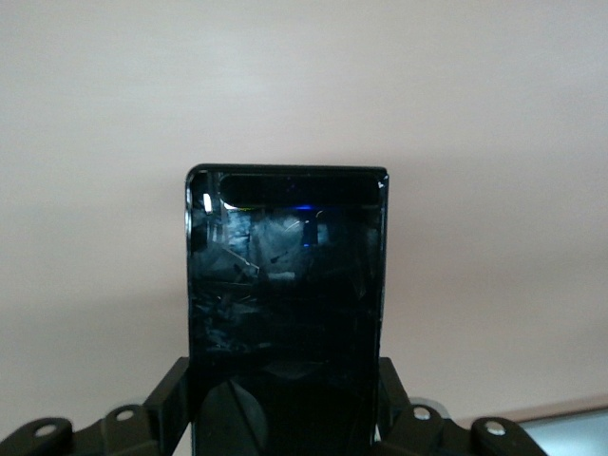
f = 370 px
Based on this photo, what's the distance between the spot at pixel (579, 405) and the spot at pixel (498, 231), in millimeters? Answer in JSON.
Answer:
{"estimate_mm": 230}
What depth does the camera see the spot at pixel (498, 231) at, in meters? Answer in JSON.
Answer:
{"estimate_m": 0.325}
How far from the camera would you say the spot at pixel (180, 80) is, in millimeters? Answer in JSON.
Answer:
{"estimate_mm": 265}
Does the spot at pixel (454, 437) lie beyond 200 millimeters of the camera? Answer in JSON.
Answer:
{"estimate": false}
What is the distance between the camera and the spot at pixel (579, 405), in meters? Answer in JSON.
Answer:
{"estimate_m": 0.389}
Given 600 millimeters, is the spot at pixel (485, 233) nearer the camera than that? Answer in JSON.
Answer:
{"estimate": true}
